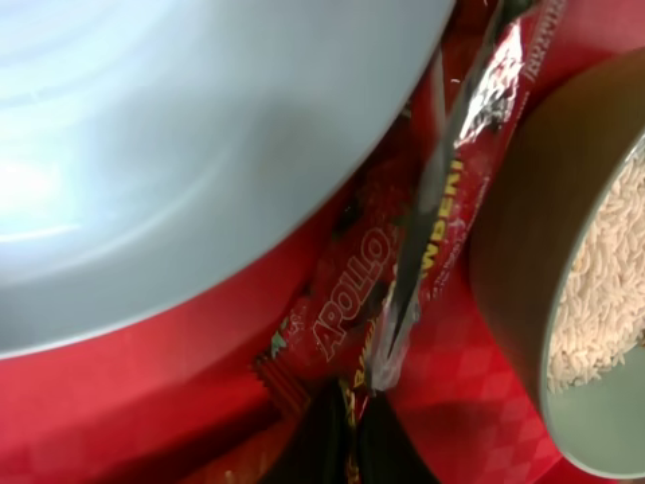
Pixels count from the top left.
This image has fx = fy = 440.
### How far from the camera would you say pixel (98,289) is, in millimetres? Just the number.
93

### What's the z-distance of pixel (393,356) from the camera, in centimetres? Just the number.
8.1

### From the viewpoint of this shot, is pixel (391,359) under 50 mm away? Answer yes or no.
no

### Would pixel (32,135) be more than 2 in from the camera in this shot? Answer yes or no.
yes

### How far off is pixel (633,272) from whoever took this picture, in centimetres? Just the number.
12.7

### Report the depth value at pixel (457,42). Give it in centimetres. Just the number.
7.4

